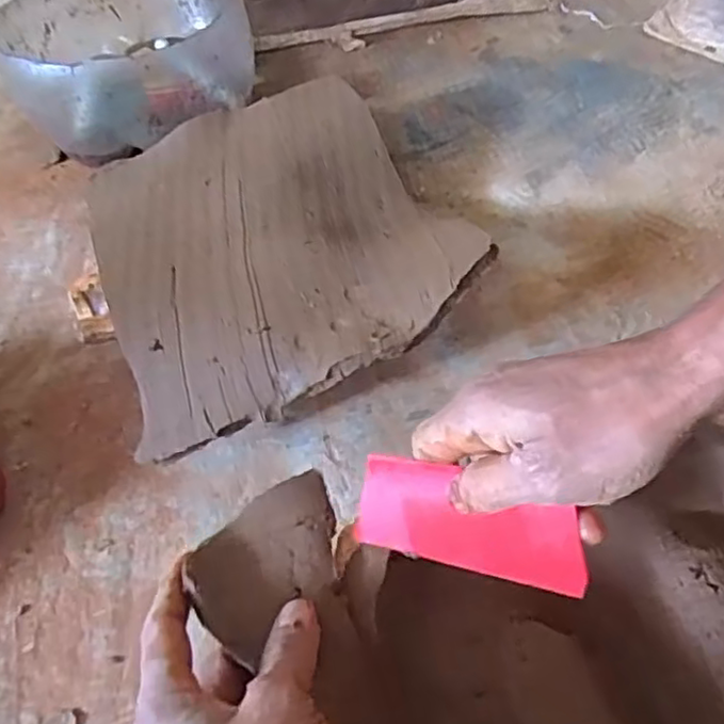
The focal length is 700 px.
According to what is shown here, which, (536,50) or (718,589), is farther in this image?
(536,50)

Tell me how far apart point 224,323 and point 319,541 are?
6.79 inches

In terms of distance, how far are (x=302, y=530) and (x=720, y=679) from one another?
0.20 m

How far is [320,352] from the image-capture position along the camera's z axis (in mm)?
436

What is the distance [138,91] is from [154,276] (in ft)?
0.65

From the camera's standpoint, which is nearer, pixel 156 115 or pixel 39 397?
pixel 39 397

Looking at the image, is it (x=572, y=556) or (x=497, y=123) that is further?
(x=497, y=123)

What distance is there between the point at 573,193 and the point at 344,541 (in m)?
0.39

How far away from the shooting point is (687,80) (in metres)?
0.70

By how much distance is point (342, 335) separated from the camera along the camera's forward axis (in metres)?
0.44

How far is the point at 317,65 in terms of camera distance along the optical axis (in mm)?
793

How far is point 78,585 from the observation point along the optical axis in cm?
44.3

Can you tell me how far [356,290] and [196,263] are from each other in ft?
0.43

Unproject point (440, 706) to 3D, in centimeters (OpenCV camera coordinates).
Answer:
(3.7, 15.8, 33.5)

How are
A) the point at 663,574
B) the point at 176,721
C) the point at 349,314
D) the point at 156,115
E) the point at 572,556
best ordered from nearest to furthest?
the point at 176,721, the point at 572,556, the point at 663,574, the point at 349,314, the point at 156,115

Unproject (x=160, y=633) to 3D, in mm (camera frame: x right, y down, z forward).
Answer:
(-86, 115, 311)

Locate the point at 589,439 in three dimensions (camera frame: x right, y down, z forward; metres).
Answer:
(0.090, 0.030, 0.278)

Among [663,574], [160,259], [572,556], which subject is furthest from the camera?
[160,259]

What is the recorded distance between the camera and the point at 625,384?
0.919 ft

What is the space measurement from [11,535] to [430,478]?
11.60 inches

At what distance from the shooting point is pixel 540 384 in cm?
29.6

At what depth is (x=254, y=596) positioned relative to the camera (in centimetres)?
33.8

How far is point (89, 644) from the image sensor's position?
1.382 feet
